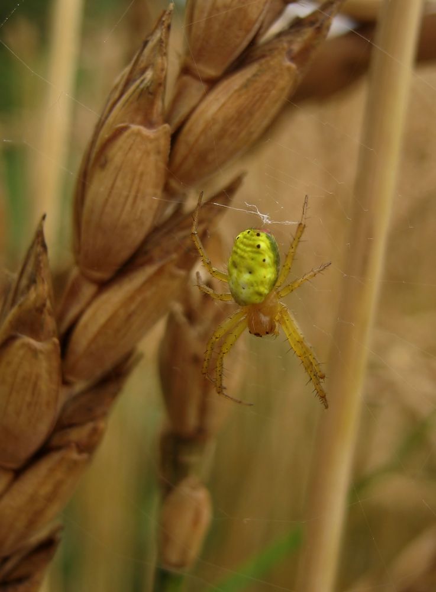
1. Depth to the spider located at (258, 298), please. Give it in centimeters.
4.7 cm
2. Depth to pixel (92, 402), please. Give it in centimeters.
3.7 cm
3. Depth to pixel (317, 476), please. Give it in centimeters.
4.0 cm
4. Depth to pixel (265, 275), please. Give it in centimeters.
4.6 cm
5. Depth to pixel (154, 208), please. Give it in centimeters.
3.6 cm
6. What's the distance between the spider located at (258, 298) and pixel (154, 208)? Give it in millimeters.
13 mm
